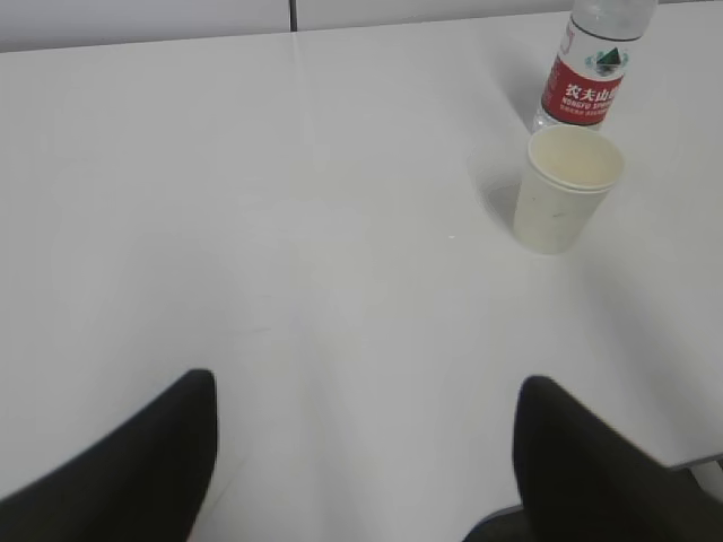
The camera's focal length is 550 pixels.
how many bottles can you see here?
just one
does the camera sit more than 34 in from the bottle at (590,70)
no
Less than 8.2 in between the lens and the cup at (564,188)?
no
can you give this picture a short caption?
cup and water bottle on a white table
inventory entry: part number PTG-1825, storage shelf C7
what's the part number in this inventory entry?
the part number is PTG-1825.
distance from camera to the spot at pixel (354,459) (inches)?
13.2 in
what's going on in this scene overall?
a mostly empty white tabletop fills the view, with a pale cup and a clear bottle with a red label near the upper right. two dark gripper fingers poke in from the bottom edge, and nothing is being held between them.
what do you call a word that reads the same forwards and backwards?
it's called a palindrome, like 'level'.
